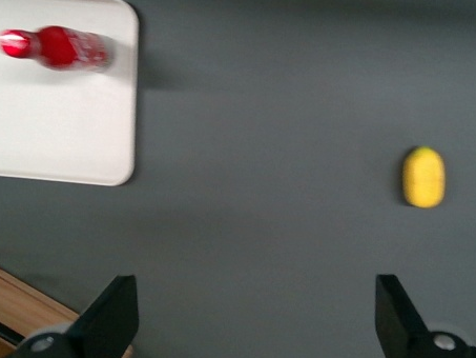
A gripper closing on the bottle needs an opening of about 47 millimeters.
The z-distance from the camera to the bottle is 448 millimeters.
